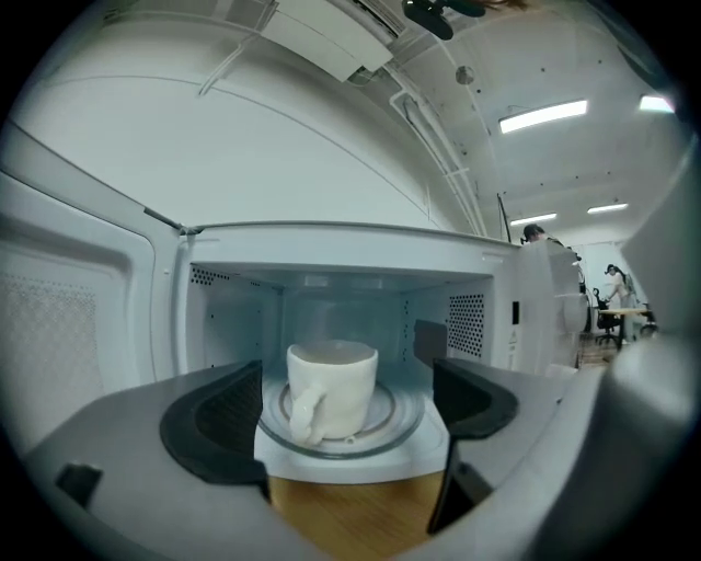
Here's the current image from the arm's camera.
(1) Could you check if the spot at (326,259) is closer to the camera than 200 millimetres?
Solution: yes
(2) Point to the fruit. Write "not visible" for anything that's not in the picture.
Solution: not visible
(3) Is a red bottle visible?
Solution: no
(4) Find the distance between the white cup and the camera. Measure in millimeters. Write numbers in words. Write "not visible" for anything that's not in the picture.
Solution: one hundred twenty-eight millimetres
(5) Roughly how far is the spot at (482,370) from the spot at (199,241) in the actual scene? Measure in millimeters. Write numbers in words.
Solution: two hundred thirty-three millimetres
